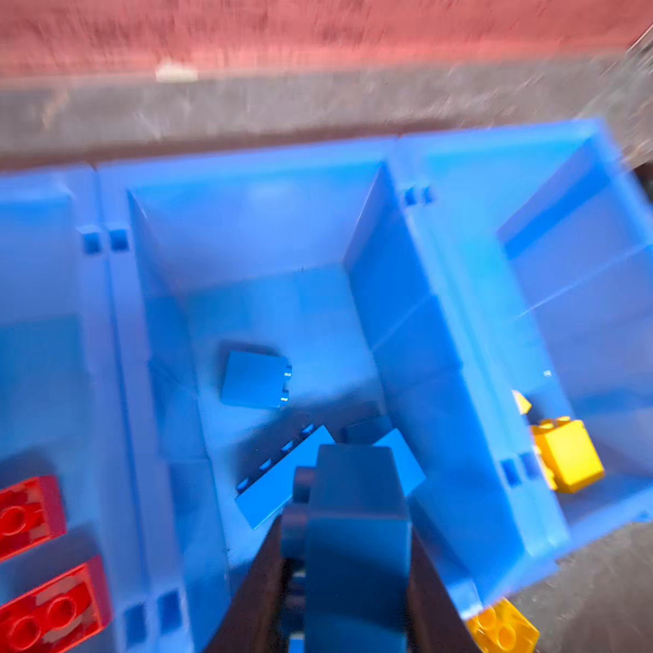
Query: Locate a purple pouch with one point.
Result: The camera can't see the purple pouch from here.
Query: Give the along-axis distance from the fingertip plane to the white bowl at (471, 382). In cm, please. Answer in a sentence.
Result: The camera can't see the white bowl from here.
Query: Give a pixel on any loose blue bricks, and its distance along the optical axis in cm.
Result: (254, 379), 24.1 cm
